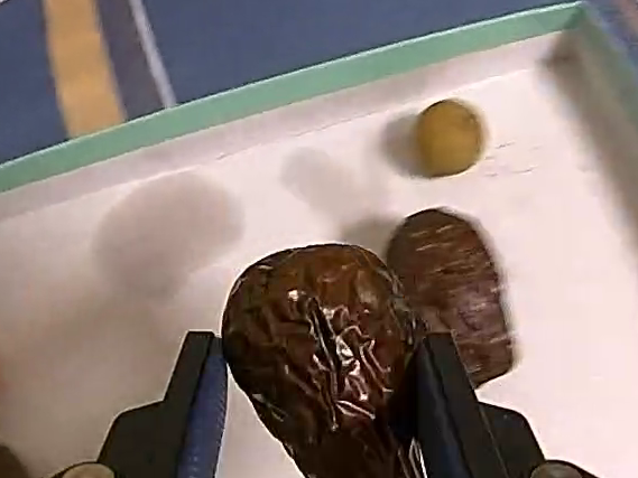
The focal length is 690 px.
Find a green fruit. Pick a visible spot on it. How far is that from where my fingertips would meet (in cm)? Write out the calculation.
Where the fingertips would meet: pixel (317, 365), depth ≈ 12.9 cm
Green fruit: pixel (449, 131), depth ≈ 23.0 cm
Forward = object depth − fingertip depth = 23.0 − 12.9 = 10.1 cm
Right of the fingertips ≈ 4.5 cm
Down from the fingertips ≈ -5.2 cm
Total distance = √(forward² + right² + down²) = √(10.1² + 4.5² + (-5.2)²) = 12.2 cm
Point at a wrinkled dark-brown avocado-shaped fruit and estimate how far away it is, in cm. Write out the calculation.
Pixel: (317, 324)
Edge pixels: (266, 425), (412, 352)
Span in the image = √((412 − 266)² + (425 − 352)²) = 163 px
Actual span ≈ 2.8 cm
Depth = focal length × actual span / span in the image = 690 × 2.8 / 163 = 11.9 cm
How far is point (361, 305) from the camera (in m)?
0.111
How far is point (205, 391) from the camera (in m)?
0.102
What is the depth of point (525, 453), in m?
0.082
